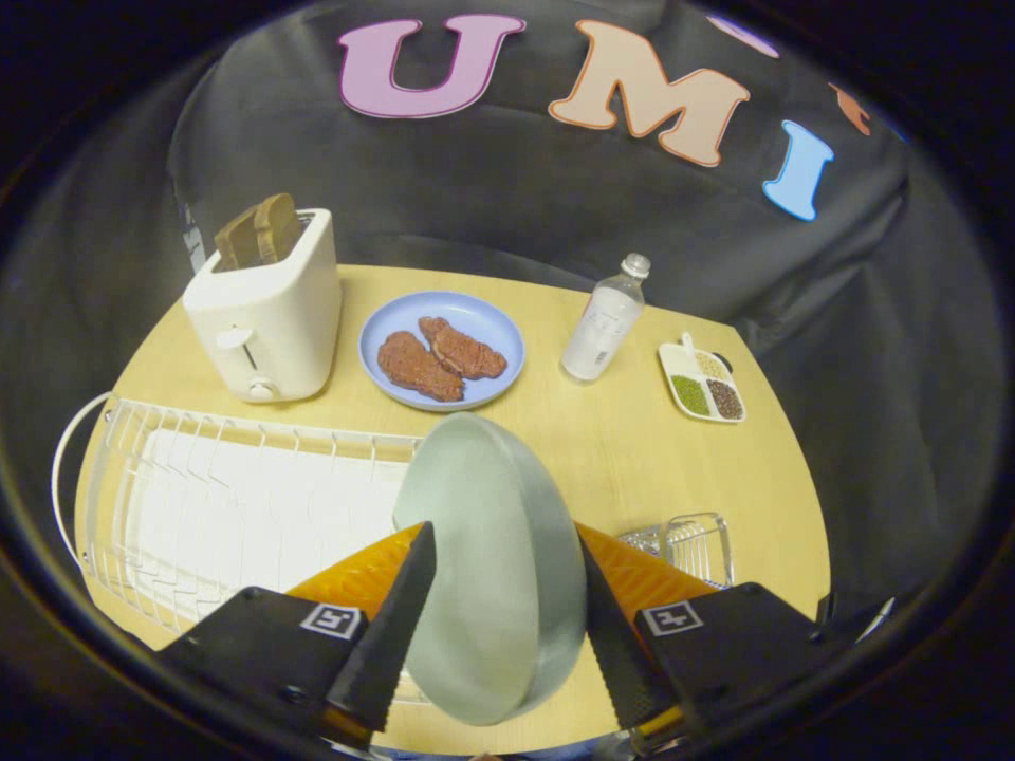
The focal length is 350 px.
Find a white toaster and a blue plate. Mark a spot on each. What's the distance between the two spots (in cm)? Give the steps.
White toaster: at (262, 310), depth ≈ 23.6 cm
Blue plate: at (460, 308), depth ≈ 50.1 cm
Offset across the image ≈ 15.5 cm
Depth offset = 50.1 − 23.6 = 26.5 cm
Straight-line distance = √(offset across the image² + depth offset²) = √(15.5² + 26.5²) = 30.7 cm
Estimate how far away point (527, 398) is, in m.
0.436
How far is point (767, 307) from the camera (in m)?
0.706
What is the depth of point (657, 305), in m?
0.770
